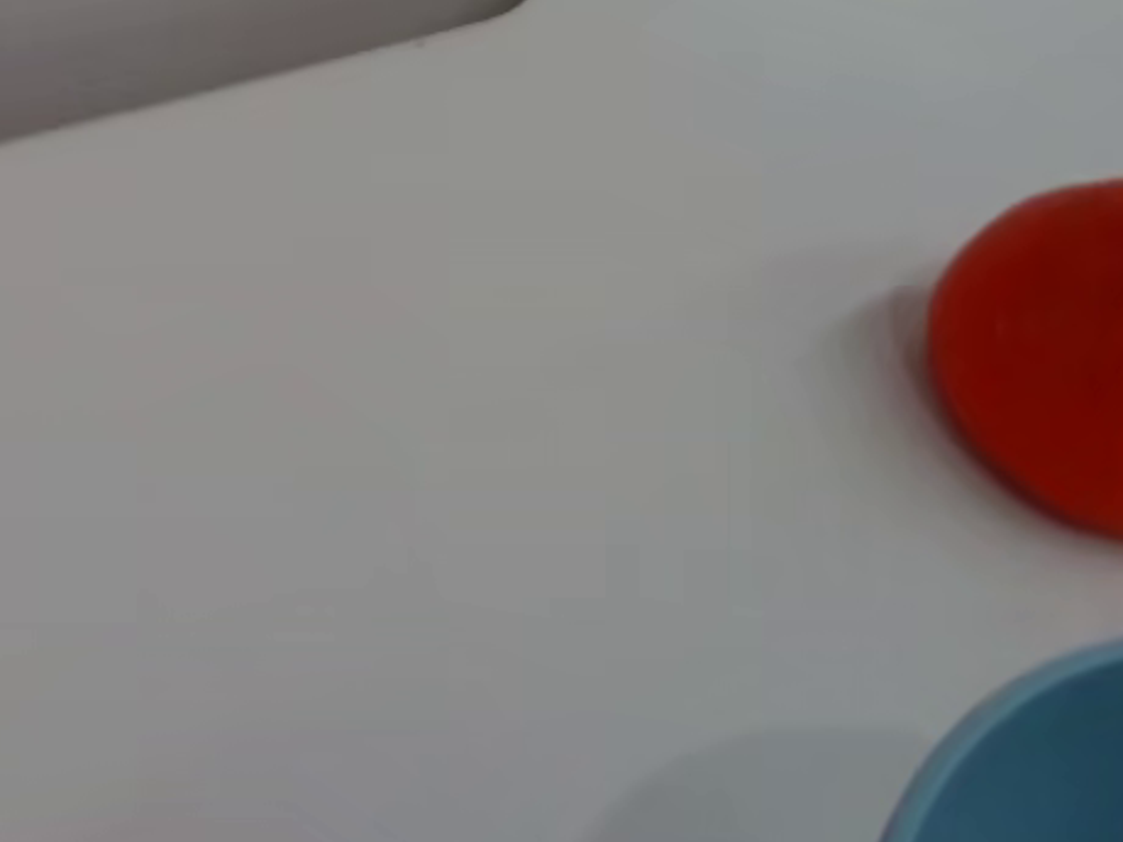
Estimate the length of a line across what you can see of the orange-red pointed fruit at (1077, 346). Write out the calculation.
Physical span ≈ 7.8 cm
Edges: (1077, 186), (1077, 528)
Apparent span = 528 − 186 = 342 px
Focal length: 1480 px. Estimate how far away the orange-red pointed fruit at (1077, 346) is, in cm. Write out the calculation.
Depth = focal length × physical span / apparent span = 1480 × 7.8 / 342 = 33.8 cm
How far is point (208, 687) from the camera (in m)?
0.27
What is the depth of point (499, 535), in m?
0.31
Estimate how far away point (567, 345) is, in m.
0.35
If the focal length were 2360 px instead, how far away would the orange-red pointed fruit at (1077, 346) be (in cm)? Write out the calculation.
Depth = focal length × physical span / apparent span = 2360 × 7.8 / 342 = 53.8 cm
